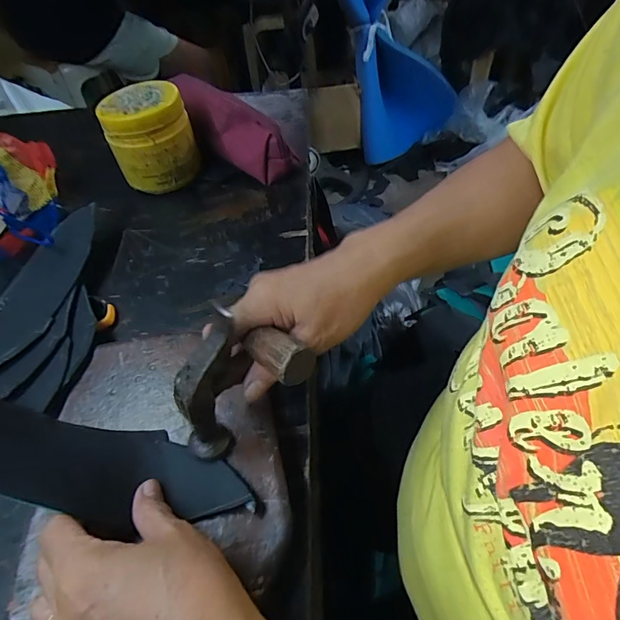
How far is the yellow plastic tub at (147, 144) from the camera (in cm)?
51.5
